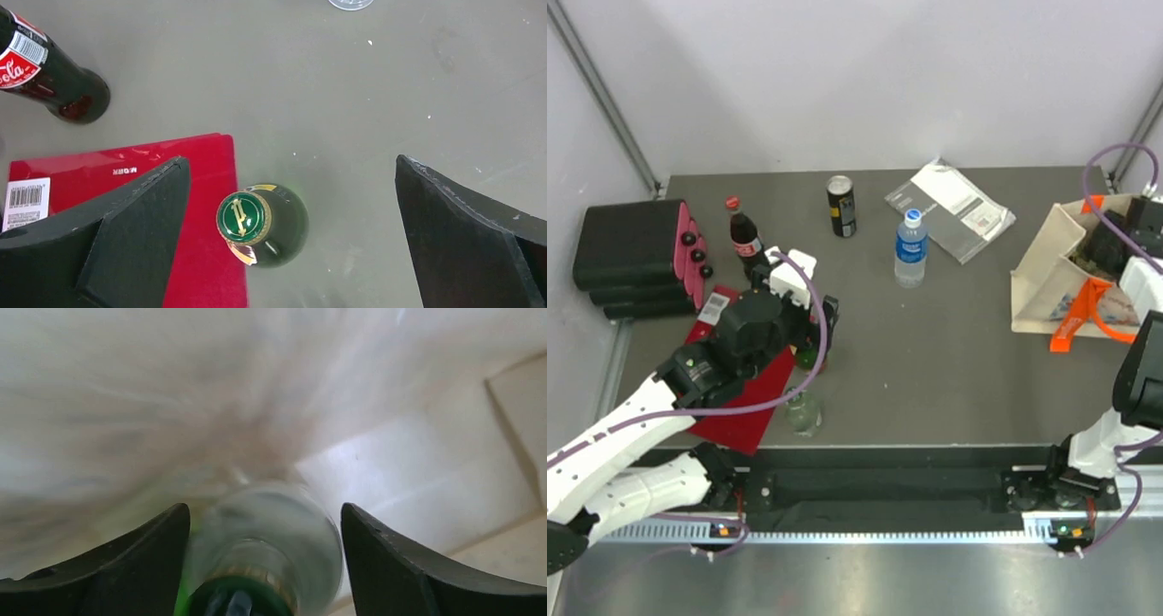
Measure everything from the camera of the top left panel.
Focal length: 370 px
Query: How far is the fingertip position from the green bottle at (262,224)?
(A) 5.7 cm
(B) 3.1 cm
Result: (A) 5.7 cm
